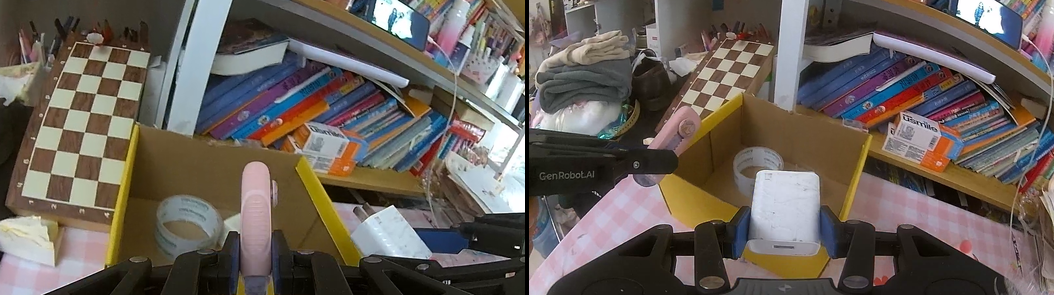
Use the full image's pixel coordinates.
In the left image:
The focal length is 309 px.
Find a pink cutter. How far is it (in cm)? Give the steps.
Location: (255, 221)
Edge pixels: (240, 229), (271, 229)
Size in pixels = 271 − 240 = 31 px
Physical size ≈ 1.5 cm
Distance = focal length × physical size ÷ size in pixels = 309 × 1.5 ÷ 31 = 15.0 cm
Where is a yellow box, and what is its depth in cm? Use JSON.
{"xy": [121, 191], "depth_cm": 25.3}
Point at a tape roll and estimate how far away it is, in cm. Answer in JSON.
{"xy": [188, 225], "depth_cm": 40.5}
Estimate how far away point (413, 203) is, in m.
0.76
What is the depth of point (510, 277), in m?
0.10
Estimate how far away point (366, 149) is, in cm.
58.3
